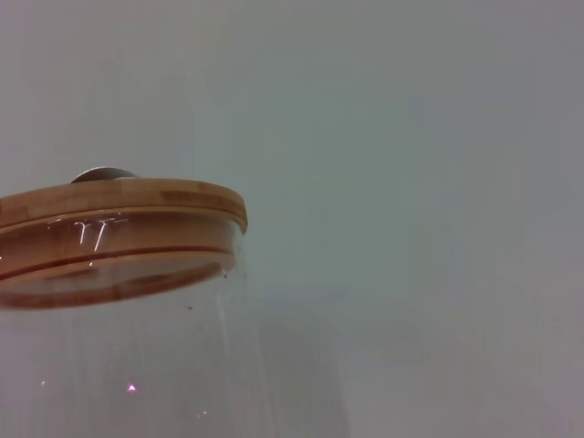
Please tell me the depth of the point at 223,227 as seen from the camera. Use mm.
280 mm
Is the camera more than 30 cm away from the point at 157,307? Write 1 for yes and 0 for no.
1
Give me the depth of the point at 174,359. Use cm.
39.4 cm
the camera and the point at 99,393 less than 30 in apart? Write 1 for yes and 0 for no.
1
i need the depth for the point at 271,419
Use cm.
40.4 cm
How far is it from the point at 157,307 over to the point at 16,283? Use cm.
15.5 cm
